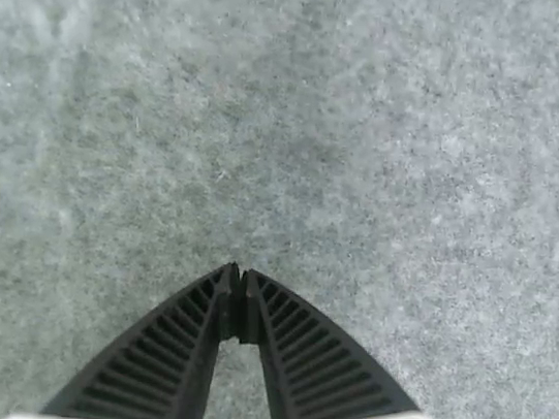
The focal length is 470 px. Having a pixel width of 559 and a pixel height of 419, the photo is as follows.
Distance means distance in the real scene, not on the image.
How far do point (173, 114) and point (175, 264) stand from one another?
0.046 metres

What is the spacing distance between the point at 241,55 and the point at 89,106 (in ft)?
0.169

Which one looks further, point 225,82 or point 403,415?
point 225,82

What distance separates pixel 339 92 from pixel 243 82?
0.035 metres

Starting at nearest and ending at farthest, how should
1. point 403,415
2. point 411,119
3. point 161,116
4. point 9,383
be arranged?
point 403,415, point 9,383, point 161,116, point 411,119

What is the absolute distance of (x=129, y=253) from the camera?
0.133m

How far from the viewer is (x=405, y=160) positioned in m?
0.170

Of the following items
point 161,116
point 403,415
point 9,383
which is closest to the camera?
point 403,415

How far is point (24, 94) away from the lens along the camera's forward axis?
130mm

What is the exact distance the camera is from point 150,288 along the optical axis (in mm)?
133

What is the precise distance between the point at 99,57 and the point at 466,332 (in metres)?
0.152

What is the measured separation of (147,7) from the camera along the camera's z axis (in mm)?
145

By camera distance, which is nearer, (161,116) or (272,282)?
(272,282)

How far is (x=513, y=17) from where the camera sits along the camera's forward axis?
0.195 m

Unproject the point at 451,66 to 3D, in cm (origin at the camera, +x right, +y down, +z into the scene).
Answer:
(6.6, -5.5, 18.2)

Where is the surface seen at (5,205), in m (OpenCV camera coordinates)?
(-0.074, -0.001, 0.124)

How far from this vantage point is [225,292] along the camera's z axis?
0.378 feet

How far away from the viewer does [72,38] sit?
0.136 metres

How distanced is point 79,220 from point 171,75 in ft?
0.171

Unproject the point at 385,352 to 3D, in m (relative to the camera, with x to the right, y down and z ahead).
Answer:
(0.035, 0.047, 0.158)

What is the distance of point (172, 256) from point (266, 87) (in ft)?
0.209

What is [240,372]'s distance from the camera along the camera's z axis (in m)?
0.140

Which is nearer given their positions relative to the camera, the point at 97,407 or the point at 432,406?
the point at 97,407
